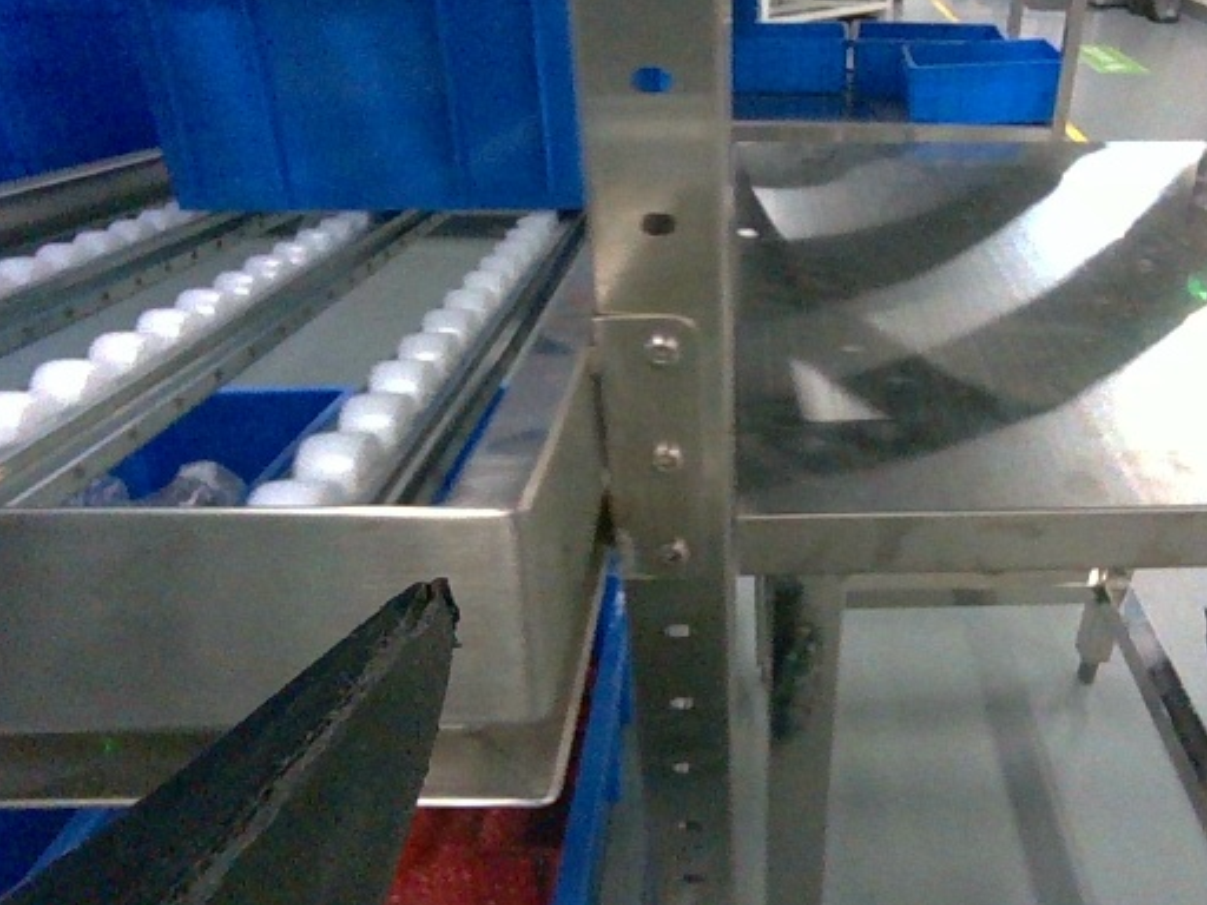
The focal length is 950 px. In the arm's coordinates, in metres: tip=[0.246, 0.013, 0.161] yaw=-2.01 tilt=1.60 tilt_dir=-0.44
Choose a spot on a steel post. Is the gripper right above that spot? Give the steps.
Steel post: at (654, 399)
Spot straight below the gripper: below the image
Offset right in the image ≈ -0.046 m
Offset up in the image ≈ 0.239 m
Image right, in the arm's axes = (cos(yaw), sin(yaw)) = (cos(-2.01), sin(-2.01)) = (-0.425, -0.905)
Image up, in the arm's axes = (-sin(yaw), cos(yaw)) = (0.905, -0.425)
Move = offset right × image right + offset up × image up = -0.046 × (-0.425, -0.905) + 0.239 × (0.905, -0.425) = (0.236, -0.060) m
Goal = tip + move = (0.246, 0.013) + (0.236, -0.060) = (0.482, -0.047) m
Length of the move = √(0.236² + (-0.060)²) = 0.244 m
Lined up (within 0.02 m)? 0.244 ≥ 0.02, so no
